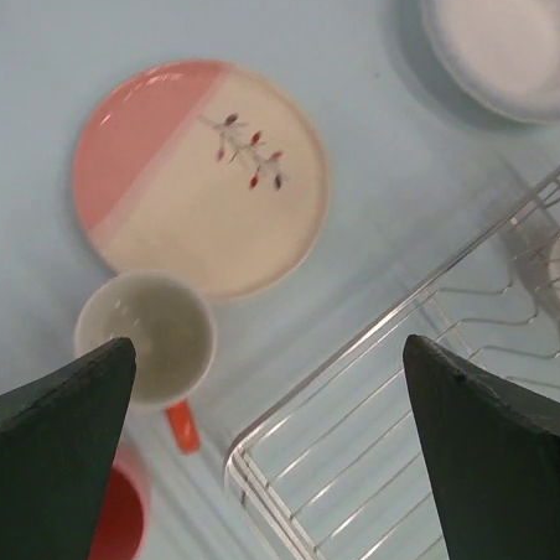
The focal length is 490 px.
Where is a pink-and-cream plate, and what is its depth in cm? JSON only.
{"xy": [201, 167], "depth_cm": 40.4}
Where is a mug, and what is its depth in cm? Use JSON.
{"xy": [151, 307], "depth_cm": 36.1}
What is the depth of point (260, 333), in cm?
39.6
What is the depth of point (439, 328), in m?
0.420
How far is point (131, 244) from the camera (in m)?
0.387
